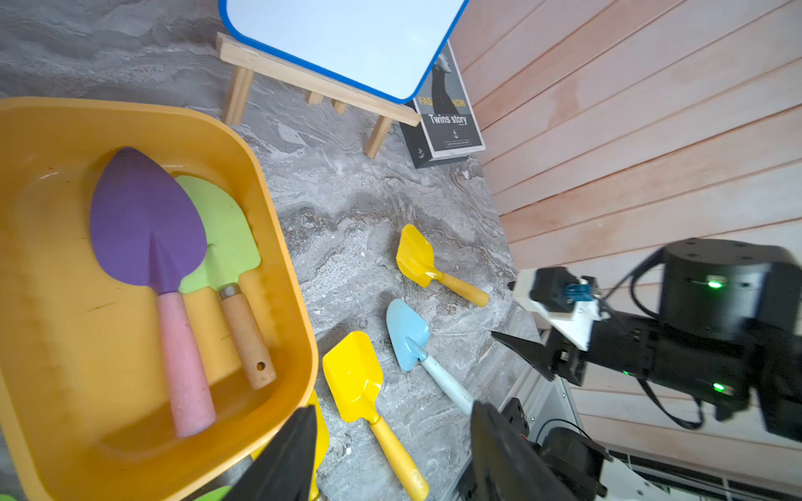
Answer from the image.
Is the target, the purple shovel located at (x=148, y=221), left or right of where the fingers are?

Left.

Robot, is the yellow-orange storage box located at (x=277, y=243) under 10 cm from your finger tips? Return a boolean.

False

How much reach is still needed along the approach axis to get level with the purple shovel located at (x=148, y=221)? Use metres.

0.151 m.

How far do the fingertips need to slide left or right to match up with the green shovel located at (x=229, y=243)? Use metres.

Left by 0.152 m.

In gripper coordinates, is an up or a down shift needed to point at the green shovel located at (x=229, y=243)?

Down.

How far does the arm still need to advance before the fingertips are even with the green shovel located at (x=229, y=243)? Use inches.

6.9 in.

